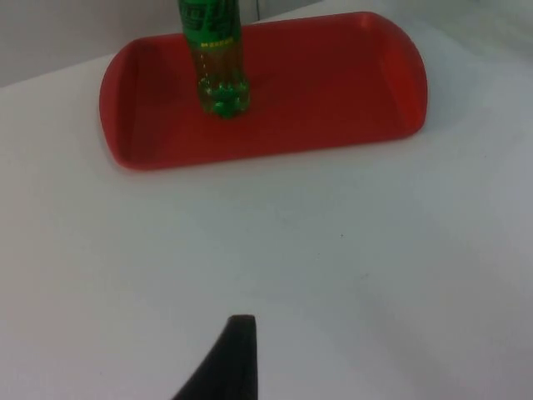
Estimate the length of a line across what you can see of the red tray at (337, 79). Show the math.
Real span: about 38.2 cm
Opposite edges: (100, 109), (424, 69)
Span in the image = sqrt((424 - 100)^2 + (109 - 69)^2) = 326 px
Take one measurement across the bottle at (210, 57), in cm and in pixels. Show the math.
Real span: about 5.5 cm
Opposite edges: (193, 60), (242, 54)
Span in the image = sqrt((242 - 193)^2 + (60 - 54)^2) = 49 px
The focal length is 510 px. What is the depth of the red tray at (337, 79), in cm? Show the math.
Depth = focal length * real span / span in the image = 510 * 38.2 / 326 = 59.8 cm
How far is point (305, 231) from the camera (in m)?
0.50
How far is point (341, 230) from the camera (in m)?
0.50
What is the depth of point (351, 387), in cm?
40.0
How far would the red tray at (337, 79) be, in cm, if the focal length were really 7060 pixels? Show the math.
Depth = focal length * real span / span in the image = 7060 * 38.2 / 326 = 827.3 cm
